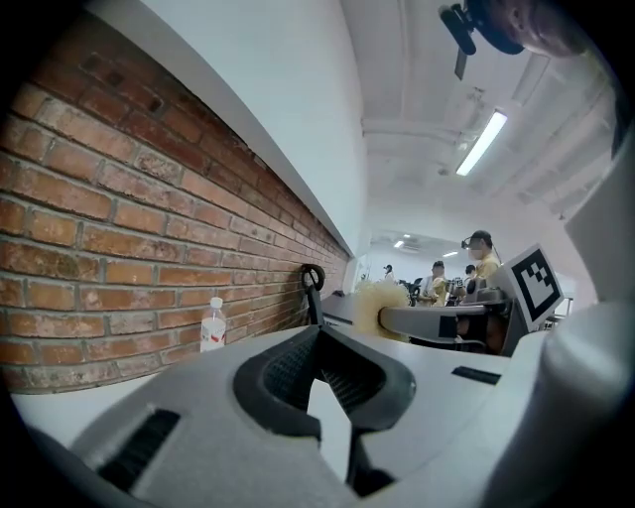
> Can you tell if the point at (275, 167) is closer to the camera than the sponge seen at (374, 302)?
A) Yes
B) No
B
